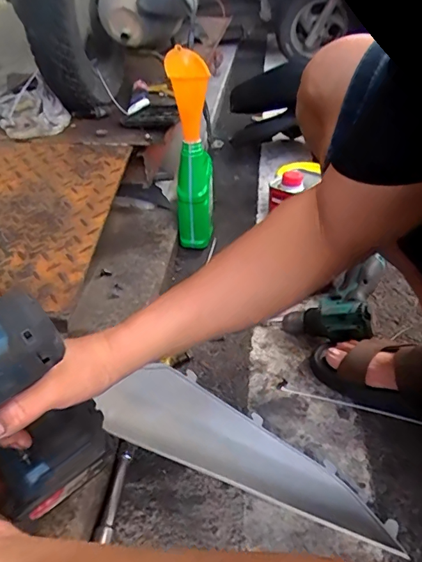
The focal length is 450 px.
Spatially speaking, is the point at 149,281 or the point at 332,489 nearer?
the point at 332,489

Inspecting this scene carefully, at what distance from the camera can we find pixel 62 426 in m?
0.416

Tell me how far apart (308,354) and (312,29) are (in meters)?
1.879

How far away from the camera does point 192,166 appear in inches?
33.54

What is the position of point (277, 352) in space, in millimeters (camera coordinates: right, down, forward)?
(105, 114, 707)

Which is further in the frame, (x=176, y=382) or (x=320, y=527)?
(x=176, y=382)

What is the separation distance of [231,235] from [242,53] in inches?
67.69

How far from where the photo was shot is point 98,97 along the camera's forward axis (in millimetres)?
1041

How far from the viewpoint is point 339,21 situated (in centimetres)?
207.3

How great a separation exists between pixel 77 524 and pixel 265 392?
300mm

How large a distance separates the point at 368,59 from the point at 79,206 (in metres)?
0.575

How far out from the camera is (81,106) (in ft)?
3.370

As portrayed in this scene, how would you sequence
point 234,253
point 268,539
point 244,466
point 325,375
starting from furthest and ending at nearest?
point 325,375
point 244,466
point 268,539
point 234,253

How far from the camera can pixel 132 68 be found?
1.289m

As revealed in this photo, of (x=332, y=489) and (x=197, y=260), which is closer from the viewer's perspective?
(x=332, y=489)

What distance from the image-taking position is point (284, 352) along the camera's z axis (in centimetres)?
70.4

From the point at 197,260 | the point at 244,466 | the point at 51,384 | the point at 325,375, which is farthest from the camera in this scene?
the point at 197,260

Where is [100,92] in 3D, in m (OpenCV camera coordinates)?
(-0.259, -0.440, 1.040)

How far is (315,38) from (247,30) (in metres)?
0.480

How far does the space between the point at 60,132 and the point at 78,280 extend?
1.425 feet

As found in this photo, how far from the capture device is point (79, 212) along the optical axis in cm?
80.8

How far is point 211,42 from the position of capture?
67.44 inches

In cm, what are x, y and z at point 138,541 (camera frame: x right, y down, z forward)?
(-8.0, 29.0, 49.4)
